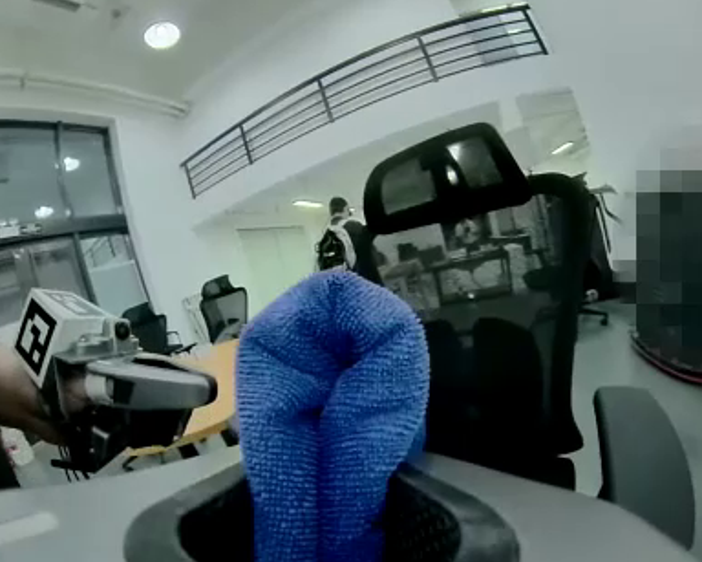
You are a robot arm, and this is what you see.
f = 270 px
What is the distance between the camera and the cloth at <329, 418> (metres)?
0.07
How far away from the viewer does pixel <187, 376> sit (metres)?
0.19
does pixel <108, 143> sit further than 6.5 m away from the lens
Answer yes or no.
no
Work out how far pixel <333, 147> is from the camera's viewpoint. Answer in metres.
3.78
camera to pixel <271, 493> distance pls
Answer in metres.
0.06
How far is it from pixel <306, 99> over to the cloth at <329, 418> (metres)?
4.63
